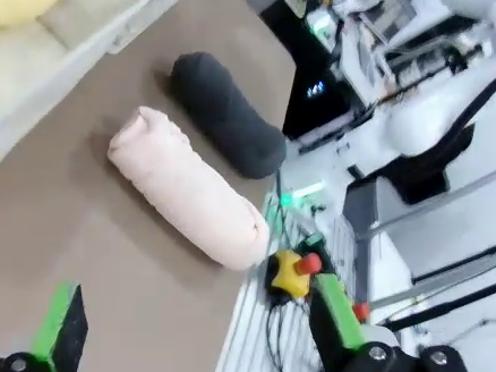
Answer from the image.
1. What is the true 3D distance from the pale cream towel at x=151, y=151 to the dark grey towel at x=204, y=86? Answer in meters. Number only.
0.17
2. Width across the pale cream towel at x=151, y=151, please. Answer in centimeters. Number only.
8
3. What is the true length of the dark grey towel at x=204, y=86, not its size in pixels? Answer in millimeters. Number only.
213
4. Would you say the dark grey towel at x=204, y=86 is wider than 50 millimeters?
yes
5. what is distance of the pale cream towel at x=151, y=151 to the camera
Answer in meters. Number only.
0.41
